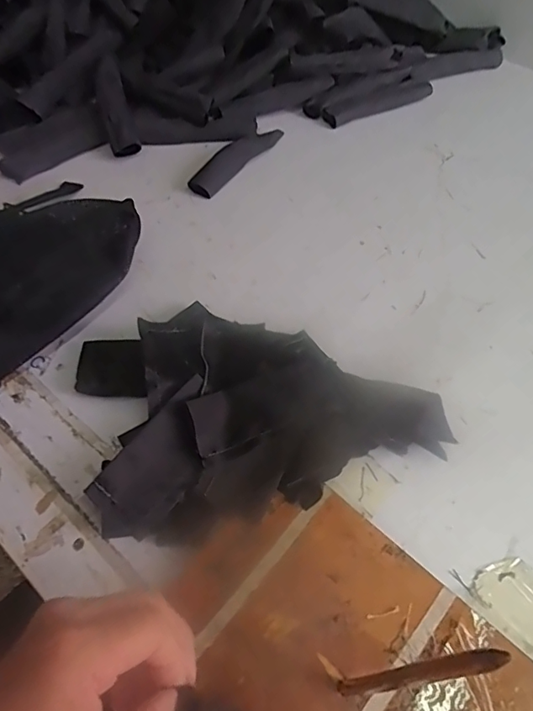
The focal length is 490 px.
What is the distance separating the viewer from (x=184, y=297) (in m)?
0.477

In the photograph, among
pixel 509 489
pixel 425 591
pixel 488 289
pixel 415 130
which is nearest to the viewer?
pixel 425 591

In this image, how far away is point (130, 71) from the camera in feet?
2.215

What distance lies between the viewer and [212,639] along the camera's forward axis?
12.01 inches

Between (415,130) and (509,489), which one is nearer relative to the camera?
(509,489)

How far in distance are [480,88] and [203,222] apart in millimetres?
444

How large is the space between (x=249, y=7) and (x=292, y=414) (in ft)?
1.958

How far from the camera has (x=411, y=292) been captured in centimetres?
47.7

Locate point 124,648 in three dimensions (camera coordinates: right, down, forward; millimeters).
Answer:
(-57, 119, 198)

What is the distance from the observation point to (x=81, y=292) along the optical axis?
42.5cm

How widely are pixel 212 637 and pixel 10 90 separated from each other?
2.331 ft

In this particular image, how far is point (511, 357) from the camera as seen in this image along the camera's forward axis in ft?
1.423

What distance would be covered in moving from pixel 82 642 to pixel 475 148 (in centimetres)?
64.5

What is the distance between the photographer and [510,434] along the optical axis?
0.395 meters

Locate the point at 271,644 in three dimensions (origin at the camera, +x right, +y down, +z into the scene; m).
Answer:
(0.003, 0.179, 0.304)

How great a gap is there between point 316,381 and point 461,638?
0.196 metres

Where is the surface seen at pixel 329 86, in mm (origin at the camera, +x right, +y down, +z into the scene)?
(81, -349, 638)

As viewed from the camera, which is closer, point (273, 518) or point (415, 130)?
point (273, 518)

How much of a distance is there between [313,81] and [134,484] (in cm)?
54.8

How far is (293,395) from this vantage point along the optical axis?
383mm

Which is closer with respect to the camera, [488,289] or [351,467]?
[351,467]

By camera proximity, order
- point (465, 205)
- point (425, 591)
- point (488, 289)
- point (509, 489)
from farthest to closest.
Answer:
point (465, 205), point (488, 289), point (509, 489), point (425, 591)

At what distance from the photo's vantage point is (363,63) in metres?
0.633
